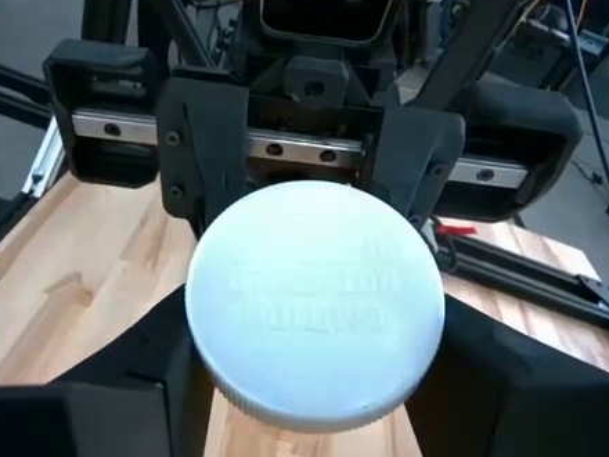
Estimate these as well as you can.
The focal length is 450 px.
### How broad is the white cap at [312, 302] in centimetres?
4.2

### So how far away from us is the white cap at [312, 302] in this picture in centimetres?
7.3

